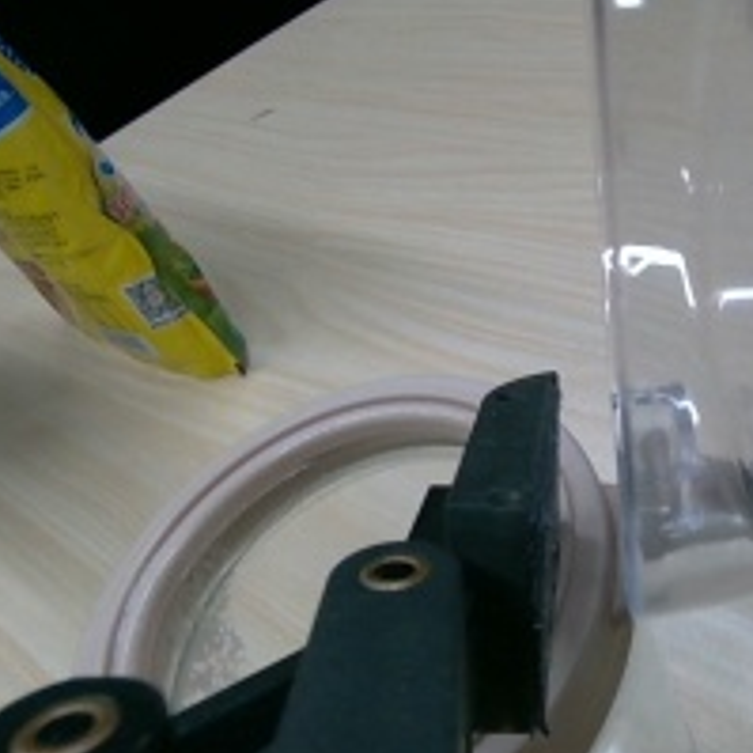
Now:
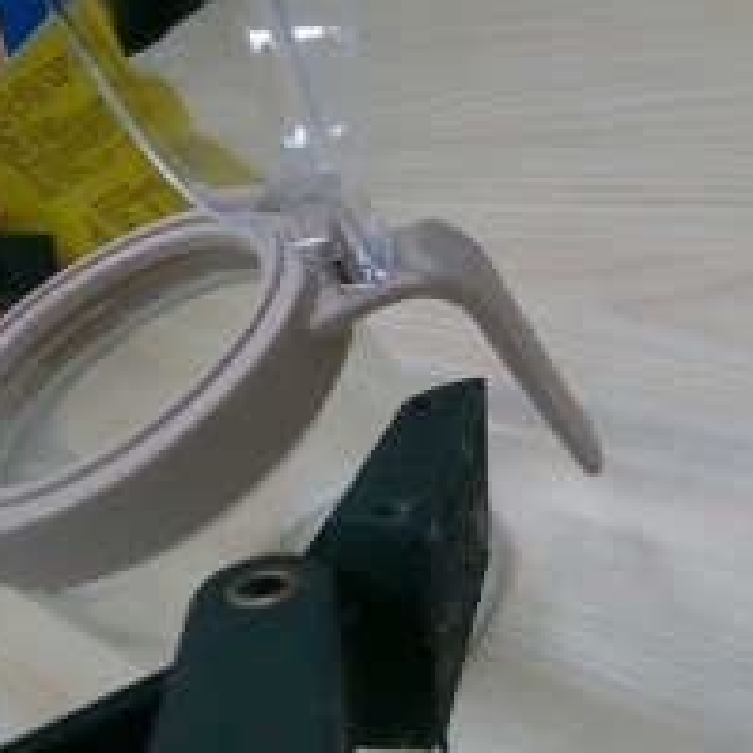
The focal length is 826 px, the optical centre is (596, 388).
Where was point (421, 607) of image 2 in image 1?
on the gripper
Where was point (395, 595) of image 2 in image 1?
on the gripper
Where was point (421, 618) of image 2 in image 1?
on the gripper
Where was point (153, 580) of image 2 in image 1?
out of view
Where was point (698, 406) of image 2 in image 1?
out of view
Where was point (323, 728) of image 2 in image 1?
on the gripper
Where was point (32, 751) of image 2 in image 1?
on the gripper
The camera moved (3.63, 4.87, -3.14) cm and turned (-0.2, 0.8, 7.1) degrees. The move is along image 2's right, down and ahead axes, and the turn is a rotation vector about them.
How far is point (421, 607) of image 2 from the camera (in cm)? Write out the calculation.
In image 1: it moves with the camera, so can't triangulate
Estimated depth ~ 7.3 cm
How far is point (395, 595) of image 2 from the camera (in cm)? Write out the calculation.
In image 1: it moves with the camera, so can't triangulate
Estimated depth ~ 7.2 cm
